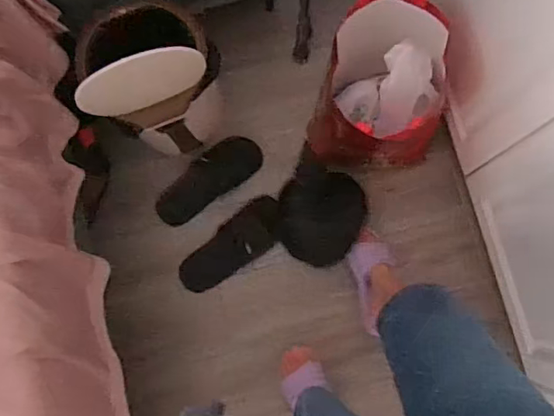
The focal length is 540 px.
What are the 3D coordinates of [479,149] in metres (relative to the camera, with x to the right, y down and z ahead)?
(0.412, -0.119, 1.101)

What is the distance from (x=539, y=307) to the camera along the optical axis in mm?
1050

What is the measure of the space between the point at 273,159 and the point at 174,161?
25.4 cm

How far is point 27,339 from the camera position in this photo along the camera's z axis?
0.84 meters

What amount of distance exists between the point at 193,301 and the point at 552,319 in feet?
2.53

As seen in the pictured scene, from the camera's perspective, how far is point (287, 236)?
126.7cm

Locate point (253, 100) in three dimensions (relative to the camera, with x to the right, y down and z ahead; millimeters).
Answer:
(-58, -261, 1319)

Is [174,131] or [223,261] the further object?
[223,261]

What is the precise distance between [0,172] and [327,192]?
0.66 metres

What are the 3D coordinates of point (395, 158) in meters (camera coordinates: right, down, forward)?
(0.254, -0.106, 1.166)

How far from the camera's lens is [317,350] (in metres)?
1.28

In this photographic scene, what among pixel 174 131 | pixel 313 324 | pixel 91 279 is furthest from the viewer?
pixel 313 324

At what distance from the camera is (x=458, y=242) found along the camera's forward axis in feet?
4.09

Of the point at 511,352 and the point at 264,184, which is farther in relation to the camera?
the point at 264,184

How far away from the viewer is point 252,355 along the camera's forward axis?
1295mm

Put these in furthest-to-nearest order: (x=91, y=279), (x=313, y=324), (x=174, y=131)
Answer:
1. (x=313, y=324)
2. (x=174, y=131)
3. (x=91, y=279)

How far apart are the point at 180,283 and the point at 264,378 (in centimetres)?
30.2

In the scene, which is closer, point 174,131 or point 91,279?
point 91,279

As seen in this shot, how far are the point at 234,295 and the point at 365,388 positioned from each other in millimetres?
369

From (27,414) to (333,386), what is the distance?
0.67m

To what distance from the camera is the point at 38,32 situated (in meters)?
1.05

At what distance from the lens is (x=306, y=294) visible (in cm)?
128.9

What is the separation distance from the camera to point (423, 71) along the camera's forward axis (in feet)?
3.47
